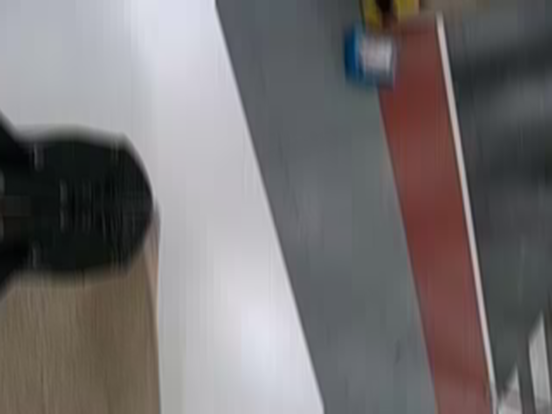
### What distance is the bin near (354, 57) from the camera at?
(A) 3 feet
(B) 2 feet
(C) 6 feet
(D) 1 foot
(C)

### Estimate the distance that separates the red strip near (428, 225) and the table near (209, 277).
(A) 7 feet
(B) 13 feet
(A)

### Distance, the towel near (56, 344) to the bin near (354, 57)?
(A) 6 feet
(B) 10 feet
(A)

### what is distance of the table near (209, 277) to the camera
1 foot

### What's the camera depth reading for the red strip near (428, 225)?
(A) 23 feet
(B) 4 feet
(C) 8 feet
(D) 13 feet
(C)

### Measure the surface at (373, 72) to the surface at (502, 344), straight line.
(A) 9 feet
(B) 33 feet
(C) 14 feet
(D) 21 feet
(A)

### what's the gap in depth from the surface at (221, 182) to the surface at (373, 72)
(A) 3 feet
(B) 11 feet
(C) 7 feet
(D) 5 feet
(D)

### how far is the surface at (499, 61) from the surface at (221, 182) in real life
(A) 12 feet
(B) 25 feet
(A)

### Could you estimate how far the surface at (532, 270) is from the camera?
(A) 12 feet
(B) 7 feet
(A)

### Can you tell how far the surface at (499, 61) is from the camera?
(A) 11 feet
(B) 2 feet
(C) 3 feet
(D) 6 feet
(A)

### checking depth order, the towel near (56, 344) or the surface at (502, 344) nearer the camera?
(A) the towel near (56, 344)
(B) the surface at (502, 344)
(A)

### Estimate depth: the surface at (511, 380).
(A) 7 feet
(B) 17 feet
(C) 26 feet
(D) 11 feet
(D)

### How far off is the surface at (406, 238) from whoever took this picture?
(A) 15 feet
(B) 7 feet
(B)

